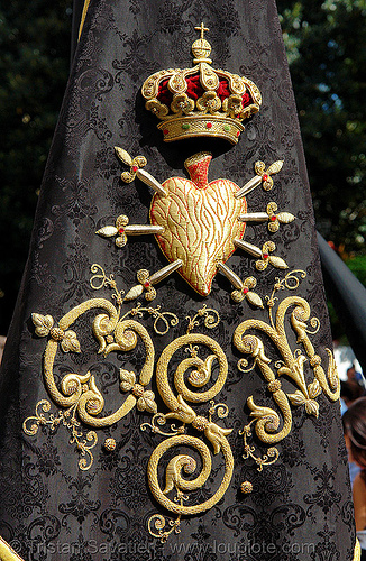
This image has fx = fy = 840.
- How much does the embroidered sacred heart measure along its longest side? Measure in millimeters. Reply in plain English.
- Approximately 191 mm.
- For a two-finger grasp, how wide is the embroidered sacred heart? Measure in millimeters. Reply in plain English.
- Something like 125 mm.
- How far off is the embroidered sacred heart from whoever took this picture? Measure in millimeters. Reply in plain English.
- 1132 mm from the camera.
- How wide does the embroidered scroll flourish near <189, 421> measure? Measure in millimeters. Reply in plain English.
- Close to 119 mm.
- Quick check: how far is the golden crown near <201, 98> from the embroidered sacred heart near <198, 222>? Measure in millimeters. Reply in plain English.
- I'd say 165 mm.
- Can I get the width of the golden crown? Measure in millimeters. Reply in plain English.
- It measures about 159 mm.
